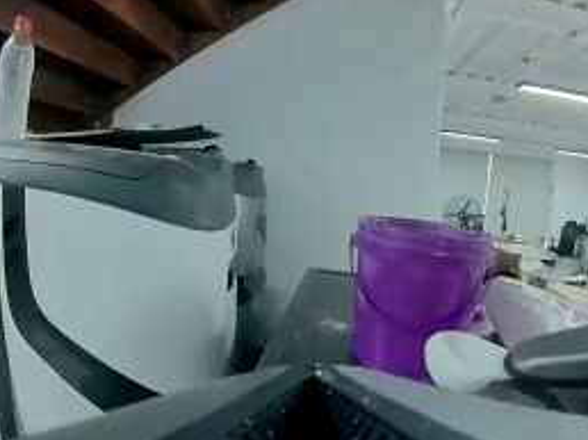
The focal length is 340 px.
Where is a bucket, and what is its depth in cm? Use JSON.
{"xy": [422, 276], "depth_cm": 33.2}
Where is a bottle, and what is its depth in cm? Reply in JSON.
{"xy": [17, 58], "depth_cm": 48.5}
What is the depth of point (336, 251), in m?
1.689
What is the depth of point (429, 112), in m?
1.621
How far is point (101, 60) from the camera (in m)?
1.349
